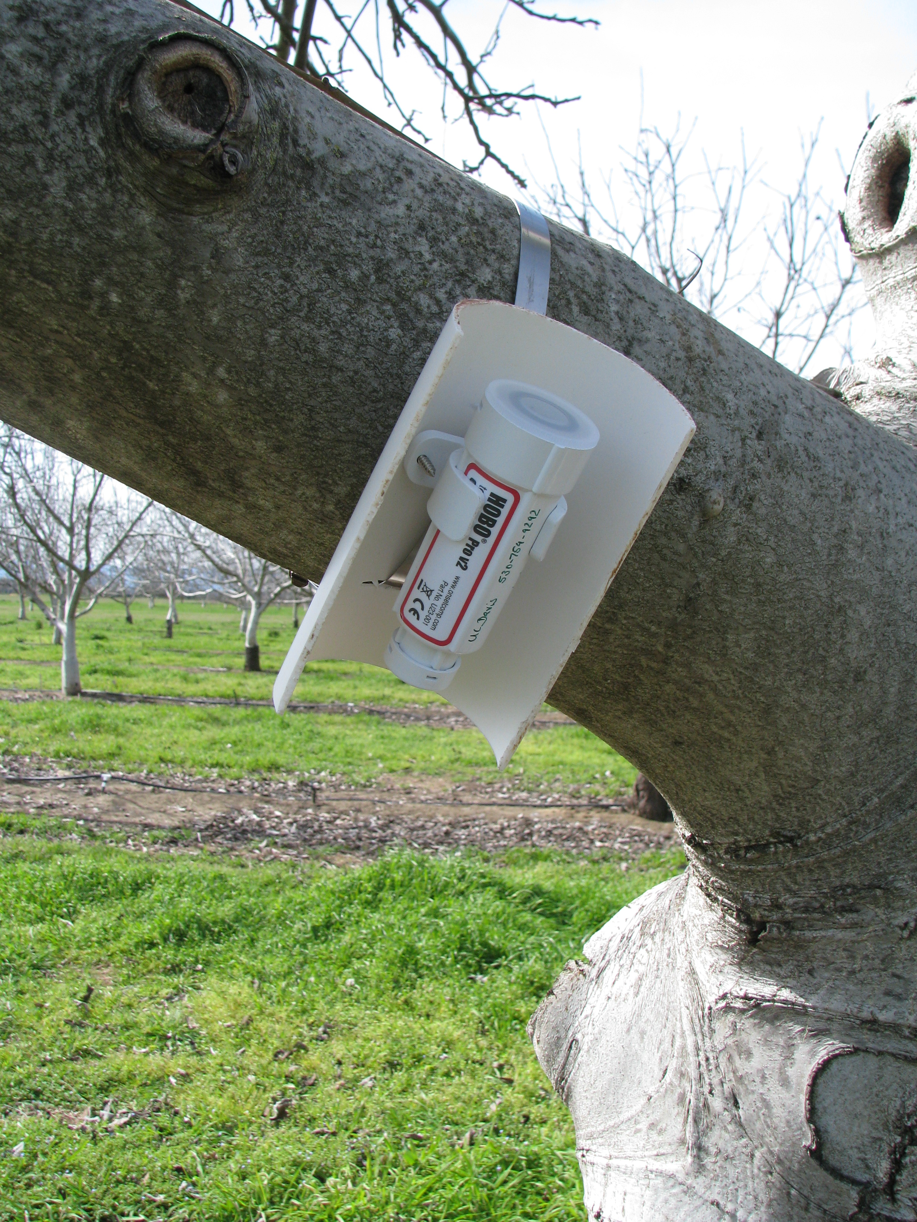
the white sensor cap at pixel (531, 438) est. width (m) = 0.038
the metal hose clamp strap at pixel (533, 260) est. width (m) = 0.010
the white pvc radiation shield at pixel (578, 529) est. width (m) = 0.088
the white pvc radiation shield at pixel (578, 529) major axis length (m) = 0.163
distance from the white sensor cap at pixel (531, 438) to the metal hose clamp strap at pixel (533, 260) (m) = 0.061
